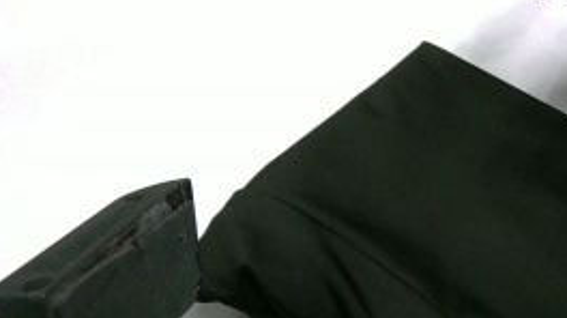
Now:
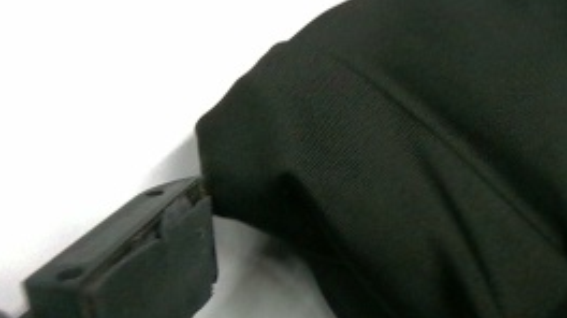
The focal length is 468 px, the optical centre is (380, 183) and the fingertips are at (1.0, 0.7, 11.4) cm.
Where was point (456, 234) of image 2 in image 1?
[349, 291]
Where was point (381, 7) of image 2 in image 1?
[305, 154]
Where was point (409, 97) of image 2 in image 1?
[320, 213]
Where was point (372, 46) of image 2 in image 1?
[297, 182]
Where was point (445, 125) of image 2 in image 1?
[345, 226]
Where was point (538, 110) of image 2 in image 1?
[421, 201]
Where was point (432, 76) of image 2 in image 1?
[339, 193]
